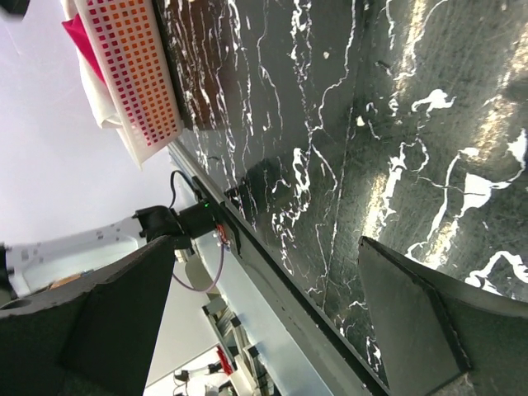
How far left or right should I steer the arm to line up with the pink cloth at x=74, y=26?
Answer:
left: 25.0 centimeters
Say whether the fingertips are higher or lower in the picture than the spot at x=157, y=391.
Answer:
higher
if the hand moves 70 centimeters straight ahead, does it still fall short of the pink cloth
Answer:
no
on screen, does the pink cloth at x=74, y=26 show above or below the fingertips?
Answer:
above
